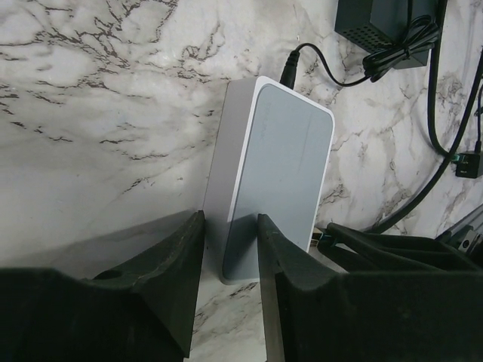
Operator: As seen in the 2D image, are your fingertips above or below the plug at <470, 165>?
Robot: below
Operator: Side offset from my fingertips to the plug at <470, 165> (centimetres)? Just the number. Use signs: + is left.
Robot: -32.8
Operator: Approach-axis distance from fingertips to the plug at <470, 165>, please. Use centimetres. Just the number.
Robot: 20.5
